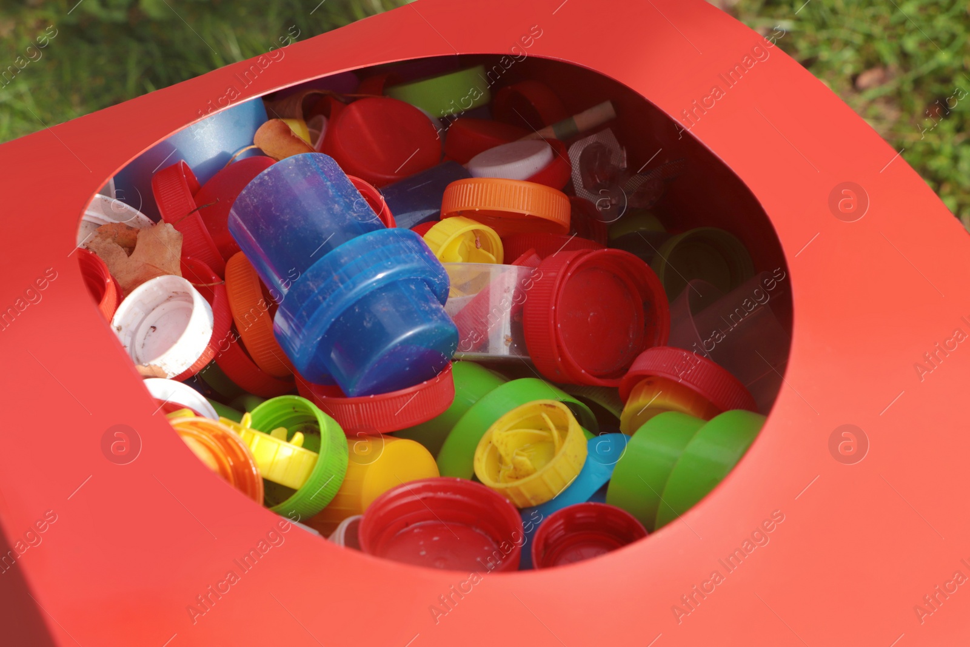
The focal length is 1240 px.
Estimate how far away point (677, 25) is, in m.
0.415
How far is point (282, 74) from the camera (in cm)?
40.4
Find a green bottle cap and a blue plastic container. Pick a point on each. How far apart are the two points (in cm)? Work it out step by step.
Green bottle cap: pixel (492, 412), depth ≈ 38.2 cm
Blue plastic container: pixel (344, 279), depth ≈ 35.3 cm
Gap in the image plane ≈ 5.8 cm
Depth gap = 38.2 − 35.3 = 2.9 cm
Total distance = √(gap in the image plane² + depth gap²) = √(5.8² + 2.9²) = 6.5 cm
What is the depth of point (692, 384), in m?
0.373
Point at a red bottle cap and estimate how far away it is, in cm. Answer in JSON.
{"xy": [444, 526], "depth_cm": 35.0}
